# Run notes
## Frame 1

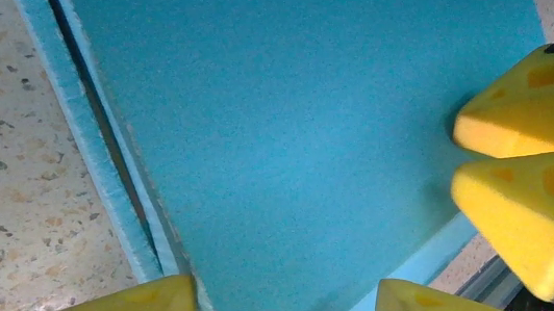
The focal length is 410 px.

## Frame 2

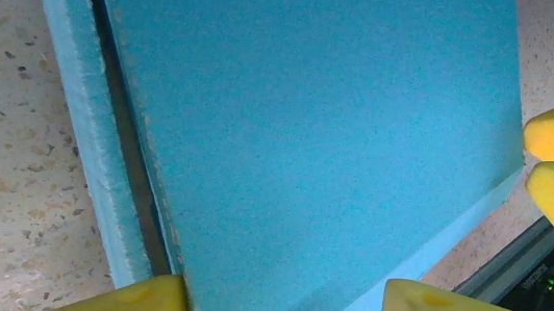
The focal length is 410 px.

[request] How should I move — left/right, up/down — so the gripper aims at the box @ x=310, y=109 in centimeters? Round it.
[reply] right 1, up 3
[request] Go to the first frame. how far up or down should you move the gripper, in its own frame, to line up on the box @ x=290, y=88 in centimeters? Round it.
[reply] up 4
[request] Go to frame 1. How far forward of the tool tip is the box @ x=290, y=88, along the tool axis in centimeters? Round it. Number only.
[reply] 4
